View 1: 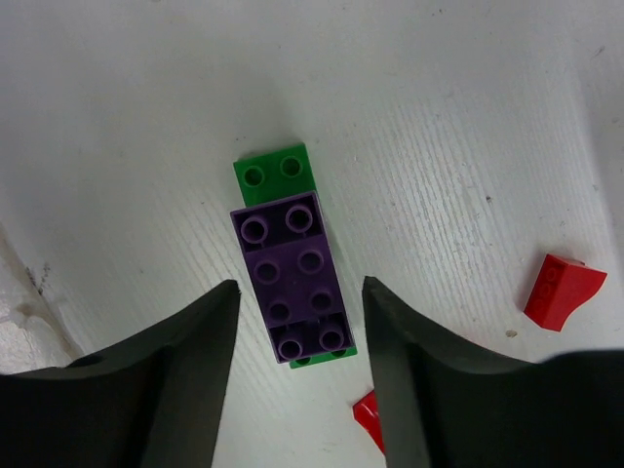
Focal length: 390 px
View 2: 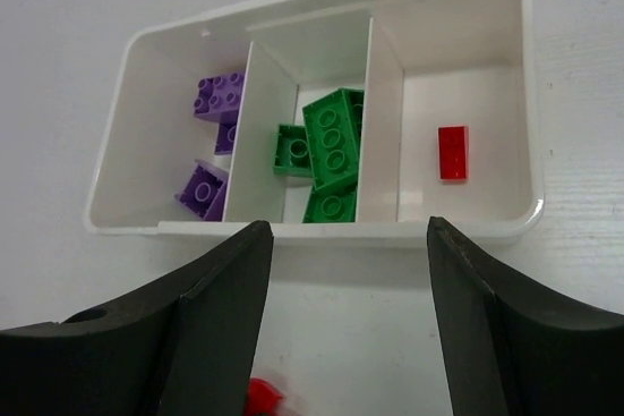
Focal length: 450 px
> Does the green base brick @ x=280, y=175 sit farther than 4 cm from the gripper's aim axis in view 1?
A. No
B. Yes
A.
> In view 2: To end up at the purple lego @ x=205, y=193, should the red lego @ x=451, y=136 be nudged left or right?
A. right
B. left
B.
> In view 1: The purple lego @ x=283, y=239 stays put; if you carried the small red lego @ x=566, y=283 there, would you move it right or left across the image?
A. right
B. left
B.
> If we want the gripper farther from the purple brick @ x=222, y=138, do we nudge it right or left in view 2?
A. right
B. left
A.
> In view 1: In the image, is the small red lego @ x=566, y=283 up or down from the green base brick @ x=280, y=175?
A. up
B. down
B.
